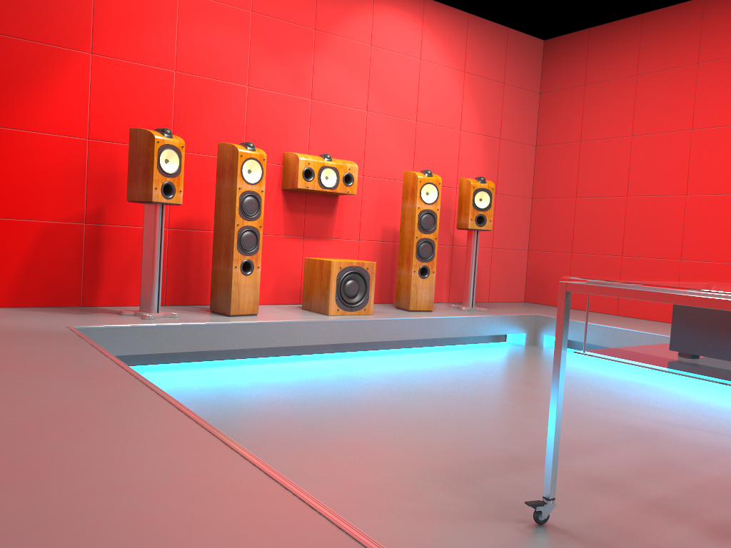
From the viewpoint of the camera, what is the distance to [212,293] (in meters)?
3.89

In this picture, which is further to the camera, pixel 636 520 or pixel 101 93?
pixel 101 93

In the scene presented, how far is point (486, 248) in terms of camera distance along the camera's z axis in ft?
19.0

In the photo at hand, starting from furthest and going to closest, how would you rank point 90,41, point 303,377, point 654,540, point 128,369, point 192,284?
point 192,284 → point 90,41 → point 303,377 → point 128,369 → point 654,540

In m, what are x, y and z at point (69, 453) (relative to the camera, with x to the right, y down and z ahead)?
(-0.65, 0.39, 1.38)

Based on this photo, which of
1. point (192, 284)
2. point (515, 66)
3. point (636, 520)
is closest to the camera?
point (636, 520)

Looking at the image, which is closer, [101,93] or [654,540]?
[654,540]

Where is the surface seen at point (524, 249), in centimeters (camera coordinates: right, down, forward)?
(152, -24, 608)

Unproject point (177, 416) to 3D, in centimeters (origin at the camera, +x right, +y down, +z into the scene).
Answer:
(-51, 38, 171)

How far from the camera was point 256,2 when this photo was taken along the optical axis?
430cm

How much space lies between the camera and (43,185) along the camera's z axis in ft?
11.9

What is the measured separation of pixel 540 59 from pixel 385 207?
231 cm

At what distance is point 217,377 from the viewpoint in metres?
3.28

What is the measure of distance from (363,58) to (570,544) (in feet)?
13.1

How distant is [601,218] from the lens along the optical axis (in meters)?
5.47

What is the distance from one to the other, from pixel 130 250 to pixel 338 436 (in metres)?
2.18

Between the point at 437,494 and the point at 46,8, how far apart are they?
3392 mm

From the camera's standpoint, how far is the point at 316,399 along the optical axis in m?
2.94

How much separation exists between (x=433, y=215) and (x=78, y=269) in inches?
95.0

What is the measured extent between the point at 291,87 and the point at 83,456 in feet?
11.7

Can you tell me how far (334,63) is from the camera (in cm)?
469

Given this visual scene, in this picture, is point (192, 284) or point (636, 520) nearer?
point (636, 520)

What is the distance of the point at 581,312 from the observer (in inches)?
212
